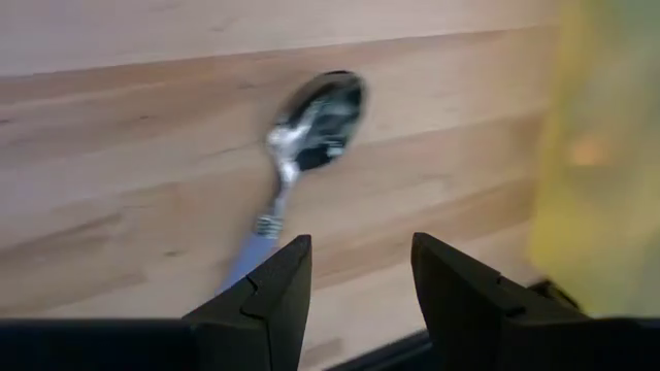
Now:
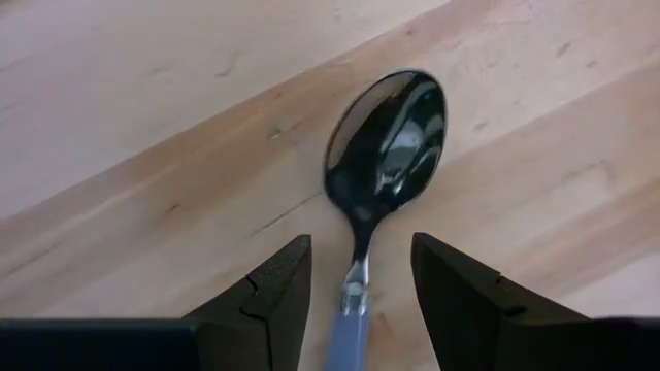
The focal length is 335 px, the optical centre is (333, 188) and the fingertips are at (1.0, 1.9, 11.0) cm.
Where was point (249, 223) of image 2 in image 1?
[201, 148]
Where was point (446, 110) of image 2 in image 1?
[363, 108]
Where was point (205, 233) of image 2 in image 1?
[162, 147]
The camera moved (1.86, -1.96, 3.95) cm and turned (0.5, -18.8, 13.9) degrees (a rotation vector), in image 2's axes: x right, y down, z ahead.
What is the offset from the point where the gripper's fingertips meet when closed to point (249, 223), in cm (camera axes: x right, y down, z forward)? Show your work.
In image 1: (201, 148)
Lens distortion: small
With the camera's turn undone = (201, 148) rotated by (-0.5, 18.8, -13.9) degrees = (311, 171)
Shift in x = 311 - 249 = 62 px
Pixels from centre = 311 - 333 = -22 px
Depth = (focal length * move right - pixels from centre * move ahead) / shift = (335 * 1.86 - (-22) * 3.95) / 62 = (623.1 - (-86.9)) / 62 = 710 / 62 = 11.5 cm
Right of the camera = (x - centre x) * depth / focal length = (249 - 333) * 11.5 / 335 = -2.9 cm
Down from the camera = (y - centre y) * depth / focal length = (223 - 188) * 11.5 / 335 = 1.2 cm
Offset = (right, down, depth) - fingertips = (-2.9, 1.2, 11.5) - (1.0, 1.9, 11.0) = (-3.9, -0.7, 0.5) cm
Would closing now pinch that exact spot? maybe
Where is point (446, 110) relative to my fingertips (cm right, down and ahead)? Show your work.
In image 1: (363, 108)
Lens distortion: small
With the camera's turn undone = (363, 108) rotated by (-0.5, 18.8, -13.9) degrees = (458, 86)
Shift in y = 86 - 110 = -24 px
Pixels from centre = 86 - 188 = -102 px
Depth = (focal length * move down - pixels from centre * move ahead) / shift = (335 * (-1.96) - (-102) * 3.95) / (-24) = (-656.6 - (-402.9)) / (-24) = -253.7 / (-24) = 10.6 cm
Right of the camera = (x - centre x) * depth / focal length = (446 - 333) * 10.6 / 335 = 3.6 cm
Down from the camera = (y - centre y) * depth / focal length = (110 - 188) * 10.6 / 335 = -2.5 cm
Offset = (right, down, depth) - fingertips = (3.6, -2.5, 10.6) - (1.0, 1.9, 11.0) = (2.6, -4.4, -0.4) cm
Would closing now pinch that exact spot? no
